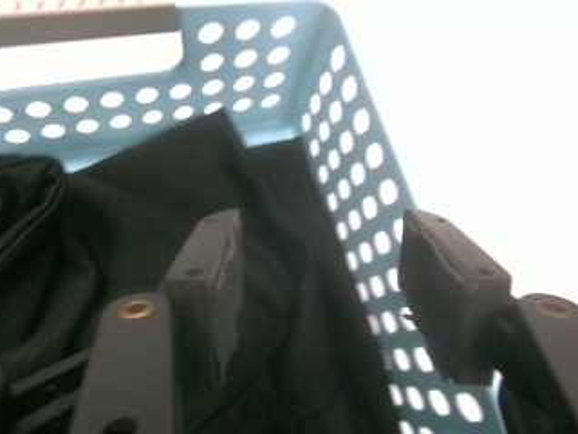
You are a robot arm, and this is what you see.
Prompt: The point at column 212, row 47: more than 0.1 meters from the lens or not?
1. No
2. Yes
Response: 2

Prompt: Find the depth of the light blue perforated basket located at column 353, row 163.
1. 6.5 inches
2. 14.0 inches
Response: 1

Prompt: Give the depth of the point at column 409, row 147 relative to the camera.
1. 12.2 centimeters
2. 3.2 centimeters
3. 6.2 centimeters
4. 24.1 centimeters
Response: 4

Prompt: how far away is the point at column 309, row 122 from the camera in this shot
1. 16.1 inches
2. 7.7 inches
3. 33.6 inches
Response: 2

